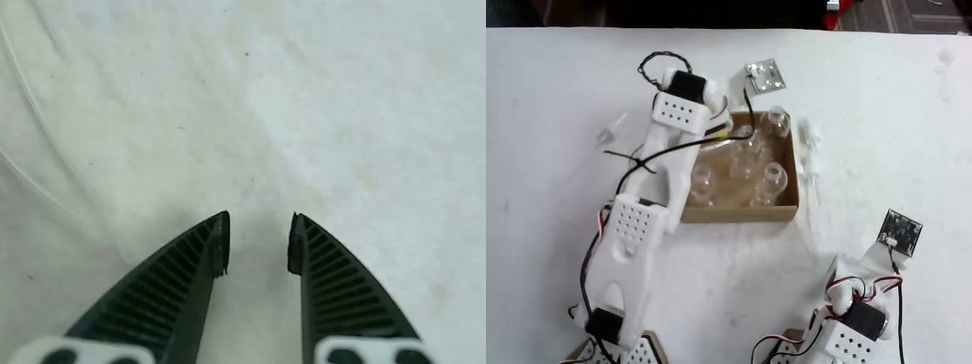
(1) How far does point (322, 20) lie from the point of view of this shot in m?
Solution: around 0.153m
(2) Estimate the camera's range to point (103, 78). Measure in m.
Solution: around 0.157m
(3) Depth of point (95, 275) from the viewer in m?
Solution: around 0.149m
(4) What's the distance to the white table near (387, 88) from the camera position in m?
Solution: around 0.148m
